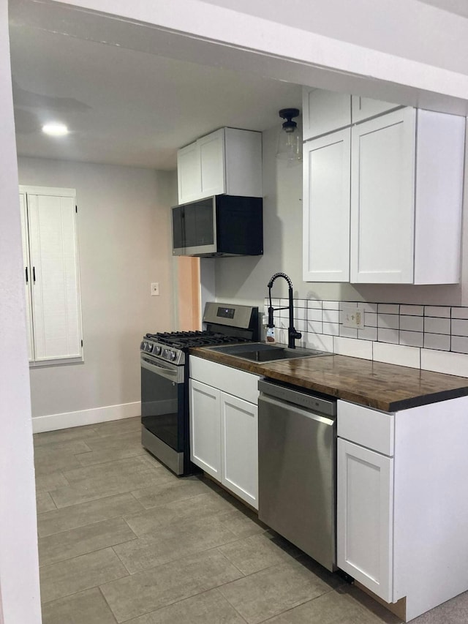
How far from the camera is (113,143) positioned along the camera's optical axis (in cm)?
366

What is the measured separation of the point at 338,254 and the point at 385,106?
2.28 ft

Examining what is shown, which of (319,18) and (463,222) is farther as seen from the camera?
(463,222)

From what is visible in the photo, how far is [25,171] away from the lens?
159 inches

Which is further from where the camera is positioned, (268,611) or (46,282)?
(46,282)

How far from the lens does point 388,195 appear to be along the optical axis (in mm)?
2186

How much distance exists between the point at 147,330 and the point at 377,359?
2588 millimetres

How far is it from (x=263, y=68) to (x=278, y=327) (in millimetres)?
2088

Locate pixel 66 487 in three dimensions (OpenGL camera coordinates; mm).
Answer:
(-1067, -1115, -3160)

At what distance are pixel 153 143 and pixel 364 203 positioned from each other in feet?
6.41

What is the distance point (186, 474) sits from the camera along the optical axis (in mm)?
3279

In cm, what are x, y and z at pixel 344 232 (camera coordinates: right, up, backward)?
(54, 38, -242)

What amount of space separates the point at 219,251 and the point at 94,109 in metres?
1.15

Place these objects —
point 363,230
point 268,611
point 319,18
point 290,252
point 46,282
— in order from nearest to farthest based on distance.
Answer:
point 319,18
point 268,611
point 363,230
point 290,252
point 46,282

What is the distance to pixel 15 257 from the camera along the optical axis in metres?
1.10

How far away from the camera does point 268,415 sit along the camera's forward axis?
2.39m

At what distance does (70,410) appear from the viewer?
4348mm

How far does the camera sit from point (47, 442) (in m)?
3.97

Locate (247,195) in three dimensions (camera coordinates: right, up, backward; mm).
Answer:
(94, 811, -3467)

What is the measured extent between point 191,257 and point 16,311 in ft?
12.5

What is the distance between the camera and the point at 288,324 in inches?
130

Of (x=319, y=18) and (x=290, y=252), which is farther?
(x=290, y=252)

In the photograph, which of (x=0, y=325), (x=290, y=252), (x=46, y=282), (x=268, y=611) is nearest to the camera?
(x=0, y=325)
